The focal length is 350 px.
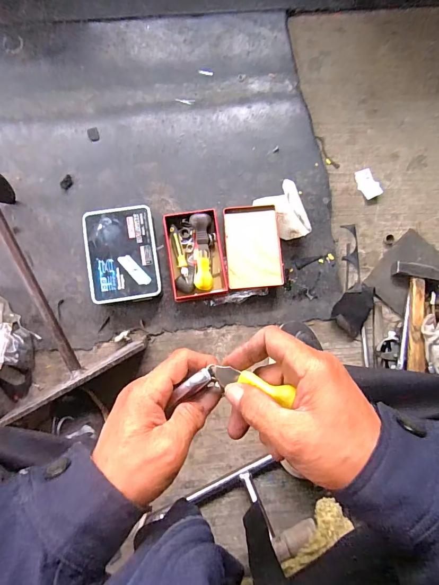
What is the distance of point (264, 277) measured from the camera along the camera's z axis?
63.4 cm

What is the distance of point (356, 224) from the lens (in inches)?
26.66

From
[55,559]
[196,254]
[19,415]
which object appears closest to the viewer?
[55,559]

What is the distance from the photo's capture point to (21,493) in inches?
9.59

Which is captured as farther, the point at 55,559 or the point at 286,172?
the point at 286,172

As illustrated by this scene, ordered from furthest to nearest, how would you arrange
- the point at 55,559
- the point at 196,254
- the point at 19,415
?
the point at 196,254 > the point at 19,415 > the point at 55,559

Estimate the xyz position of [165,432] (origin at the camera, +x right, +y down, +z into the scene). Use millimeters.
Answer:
(-39, 100, 253)

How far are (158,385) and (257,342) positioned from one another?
0.083 m

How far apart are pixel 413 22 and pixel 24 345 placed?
909 millimetres

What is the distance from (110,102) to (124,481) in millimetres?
650

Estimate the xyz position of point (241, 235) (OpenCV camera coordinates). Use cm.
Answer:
(4.0, -10.4, 64.7)

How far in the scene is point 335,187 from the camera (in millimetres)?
674

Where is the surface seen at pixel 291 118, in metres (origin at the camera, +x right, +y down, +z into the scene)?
(0.137, -0.331, 0.672)

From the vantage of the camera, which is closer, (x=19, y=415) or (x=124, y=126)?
(x=19, y=415)

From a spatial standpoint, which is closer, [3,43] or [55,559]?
[55,559]

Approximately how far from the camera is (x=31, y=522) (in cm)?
22.7

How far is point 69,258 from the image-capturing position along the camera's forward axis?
628 millimetres

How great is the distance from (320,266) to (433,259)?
0.225m

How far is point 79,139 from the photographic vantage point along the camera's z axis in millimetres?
640

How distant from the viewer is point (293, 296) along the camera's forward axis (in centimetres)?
65.5

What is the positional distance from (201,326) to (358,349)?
0.291 metres

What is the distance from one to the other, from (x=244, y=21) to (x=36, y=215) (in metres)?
0.530

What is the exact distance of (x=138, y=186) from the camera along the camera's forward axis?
25.42 inches
